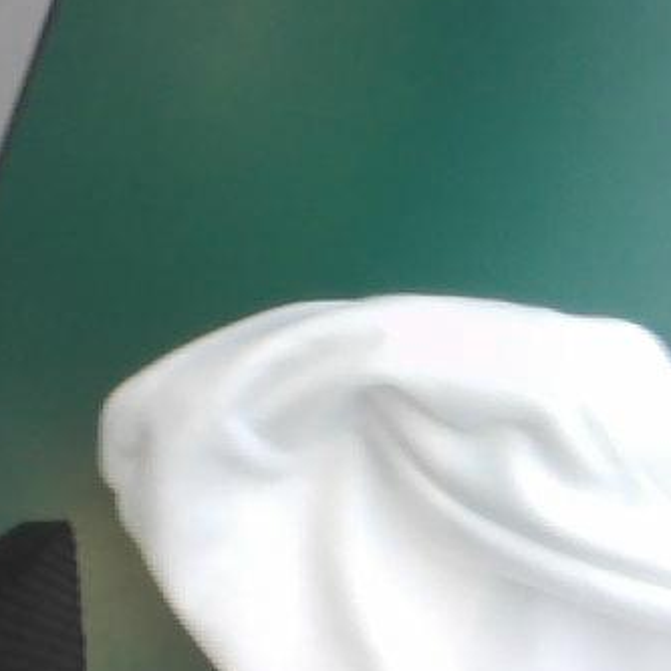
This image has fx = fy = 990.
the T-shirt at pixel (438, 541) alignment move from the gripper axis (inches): 0.5 to the right, then 3.2 down
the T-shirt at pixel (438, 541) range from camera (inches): 10.8
